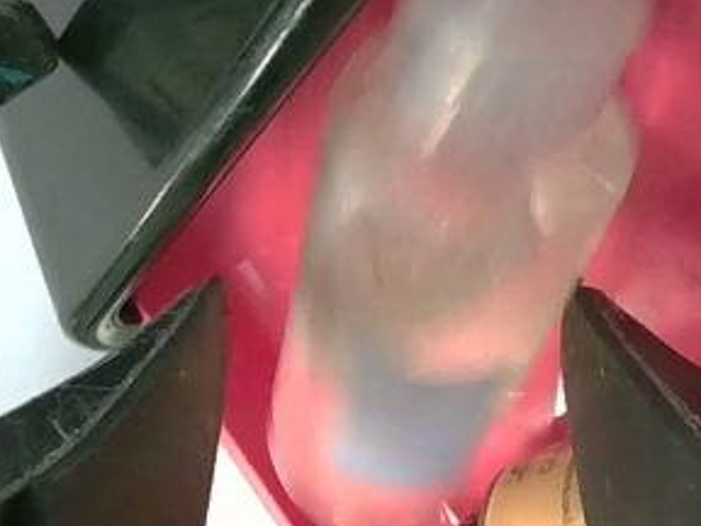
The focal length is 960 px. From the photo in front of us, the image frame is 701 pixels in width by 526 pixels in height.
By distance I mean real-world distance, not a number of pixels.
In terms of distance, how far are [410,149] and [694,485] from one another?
60 mm

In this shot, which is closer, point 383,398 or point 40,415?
point 40,415

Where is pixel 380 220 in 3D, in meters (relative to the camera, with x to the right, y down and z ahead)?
(0.004, -0.006, 0.134)

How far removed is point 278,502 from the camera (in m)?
0.21

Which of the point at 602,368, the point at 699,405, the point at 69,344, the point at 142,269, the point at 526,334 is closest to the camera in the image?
the point at 699,405

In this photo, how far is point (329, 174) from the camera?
5.54 inches

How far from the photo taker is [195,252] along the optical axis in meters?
0.21

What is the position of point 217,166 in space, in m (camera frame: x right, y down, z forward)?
(-0.020, -0.014, 0.142)

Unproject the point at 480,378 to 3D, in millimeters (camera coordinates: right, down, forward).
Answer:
(20, 17, 147)

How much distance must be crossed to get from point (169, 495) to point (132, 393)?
0.02 meters

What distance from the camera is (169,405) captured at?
113 millimetres

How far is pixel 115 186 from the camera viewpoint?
0.534 feet

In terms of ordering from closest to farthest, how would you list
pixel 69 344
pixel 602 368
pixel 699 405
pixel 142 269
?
pixel 699 405 → pixel 602 368 → pixel 142 269 → pixel 69 344

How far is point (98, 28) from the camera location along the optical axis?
0.16 metres

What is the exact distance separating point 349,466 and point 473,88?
0.07m

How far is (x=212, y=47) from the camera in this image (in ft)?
0.43

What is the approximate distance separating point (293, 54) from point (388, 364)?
50 millimetres

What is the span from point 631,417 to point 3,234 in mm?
544

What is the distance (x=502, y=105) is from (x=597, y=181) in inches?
0.82

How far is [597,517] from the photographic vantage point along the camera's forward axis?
0.12 m

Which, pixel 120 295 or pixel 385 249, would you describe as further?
pixel 120 295

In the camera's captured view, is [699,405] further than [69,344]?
No

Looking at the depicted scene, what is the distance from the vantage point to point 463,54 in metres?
0.12
